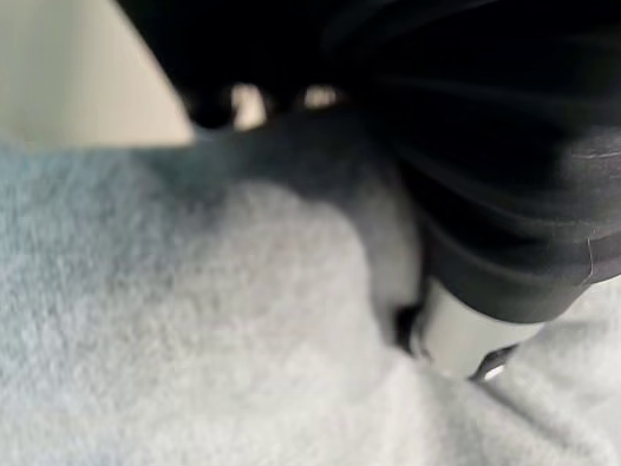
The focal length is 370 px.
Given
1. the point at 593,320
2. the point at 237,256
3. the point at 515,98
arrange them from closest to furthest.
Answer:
1. the point at 515,98
2. the point at 237,256
3. the point at 593,320

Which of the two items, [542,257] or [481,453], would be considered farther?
[481,453]

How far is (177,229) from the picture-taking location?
0.223ft

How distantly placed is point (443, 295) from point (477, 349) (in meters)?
0.017

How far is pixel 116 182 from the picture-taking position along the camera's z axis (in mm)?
66

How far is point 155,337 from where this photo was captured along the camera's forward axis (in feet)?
0.219

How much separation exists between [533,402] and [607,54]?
9.2cm

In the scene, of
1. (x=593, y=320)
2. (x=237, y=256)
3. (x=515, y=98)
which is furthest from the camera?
(x=593, y=320)

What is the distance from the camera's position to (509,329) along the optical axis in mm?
67

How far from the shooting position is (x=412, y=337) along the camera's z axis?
8.4 cm

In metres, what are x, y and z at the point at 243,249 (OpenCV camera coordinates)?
(-0.012, 0.003, 0.070)

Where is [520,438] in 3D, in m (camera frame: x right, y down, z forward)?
(0.058, 0.057, 0.096)

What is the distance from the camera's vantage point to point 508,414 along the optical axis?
98 mm

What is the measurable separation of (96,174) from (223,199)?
0.021 meters

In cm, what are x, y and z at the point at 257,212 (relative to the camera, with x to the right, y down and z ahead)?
(-1.0, -0.4, 7.0)

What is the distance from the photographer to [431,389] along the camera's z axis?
0.328 ft

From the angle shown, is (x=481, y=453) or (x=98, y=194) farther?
(x=481, y=453)

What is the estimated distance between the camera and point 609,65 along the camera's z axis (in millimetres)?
42

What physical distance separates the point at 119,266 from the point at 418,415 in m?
0.085

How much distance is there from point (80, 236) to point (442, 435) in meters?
0.101

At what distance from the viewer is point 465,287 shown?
0.064 m

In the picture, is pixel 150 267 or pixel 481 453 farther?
pixel 481 453
